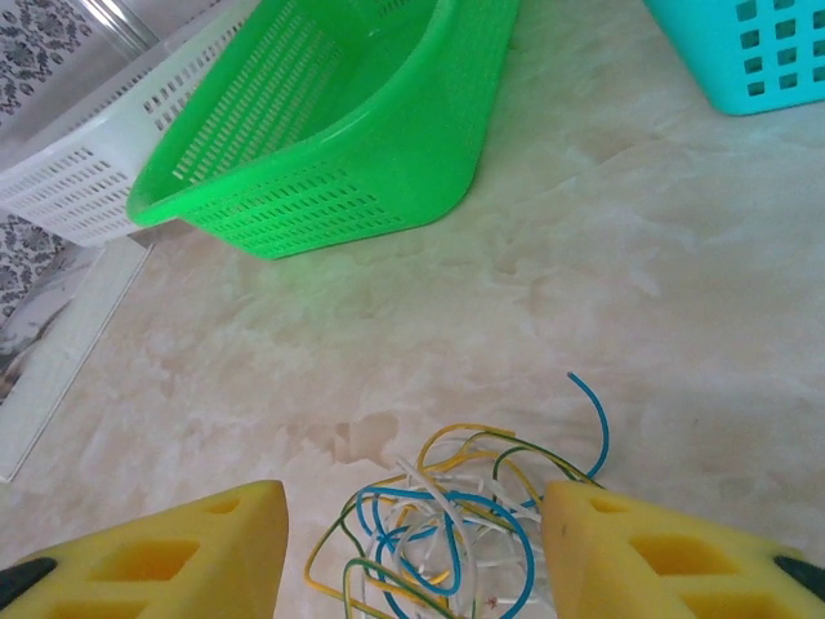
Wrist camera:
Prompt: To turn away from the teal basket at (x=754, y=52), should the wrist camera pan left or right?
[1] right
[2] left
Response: 2

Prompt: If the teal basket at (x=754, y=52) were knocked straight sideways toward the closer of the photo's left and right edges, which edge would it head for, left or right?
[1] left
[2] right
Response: 2

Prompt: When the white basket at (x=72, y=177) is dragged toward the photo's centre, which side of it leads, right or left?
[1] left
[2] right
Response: 2

